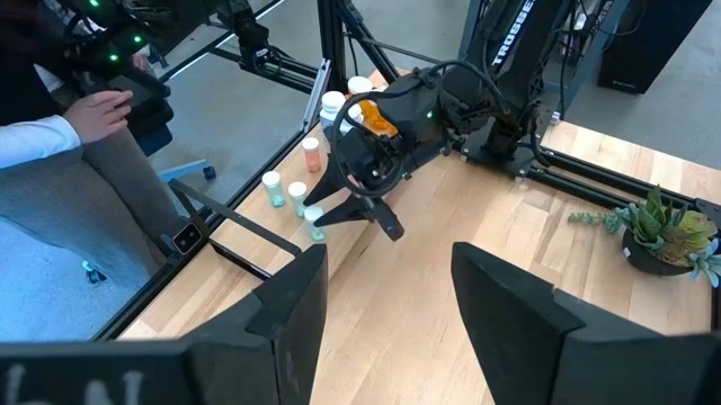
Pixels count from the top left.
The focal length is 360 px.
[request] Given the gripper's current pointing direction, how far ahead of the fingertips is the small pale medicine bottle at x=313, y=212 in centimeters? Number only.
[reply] 37.4
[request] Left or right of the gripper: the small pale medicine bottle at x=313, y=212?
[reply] left
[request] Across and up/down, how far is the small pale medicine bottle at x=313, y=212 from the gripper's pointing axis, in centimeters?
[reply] left: 7.5; down: 13.7
